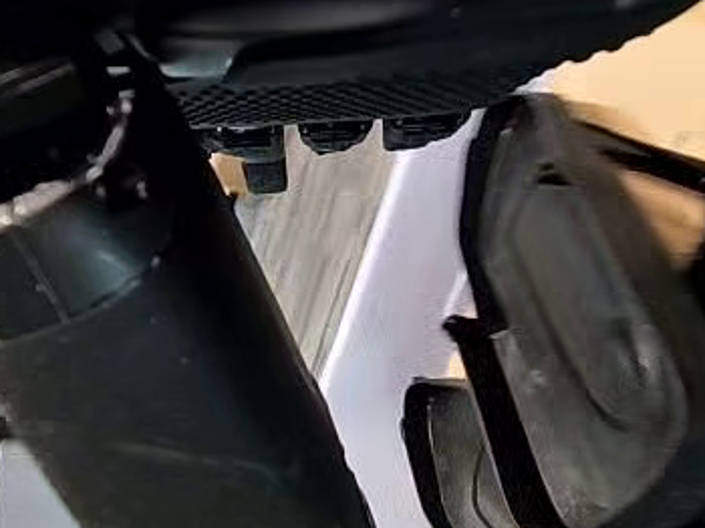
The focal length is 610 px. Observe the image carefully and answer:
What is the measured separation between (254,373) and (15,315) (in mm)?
27

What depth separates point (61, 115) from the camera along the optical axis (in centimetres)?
5.8

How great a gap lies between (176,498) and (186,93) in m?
0.051

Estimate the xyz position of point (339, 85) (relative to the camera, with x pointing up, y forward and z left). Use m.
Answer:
(0.021, 0.075, 0.002)

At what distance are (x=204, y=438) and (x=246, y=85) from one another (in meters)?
0.041

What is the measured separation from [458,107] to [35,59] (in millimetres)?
55

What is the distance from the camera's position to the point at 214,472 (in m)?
0.072

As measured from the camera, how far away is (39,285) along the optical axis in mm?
59

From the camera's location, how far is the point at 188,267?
2.53 inches

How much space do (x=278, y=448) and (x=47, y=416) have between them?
2.8 centimetres

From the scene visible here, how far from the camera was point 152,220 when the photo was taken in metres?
0.062

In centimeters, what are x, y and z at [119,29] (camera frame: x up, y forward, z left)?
(2.3, 5.8, 2.3)

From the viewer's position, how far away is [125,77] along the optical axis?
6.1 cm

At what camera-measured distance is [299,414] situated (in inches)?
3.08

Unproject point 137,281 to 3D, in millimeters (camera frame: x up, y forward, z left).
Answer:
(-2, 61, 22)

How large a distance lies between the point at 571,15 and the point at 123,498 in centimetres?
7.3

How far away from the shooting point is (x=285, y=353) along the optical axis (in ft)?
0.254

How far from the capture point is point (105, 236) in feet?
0.194
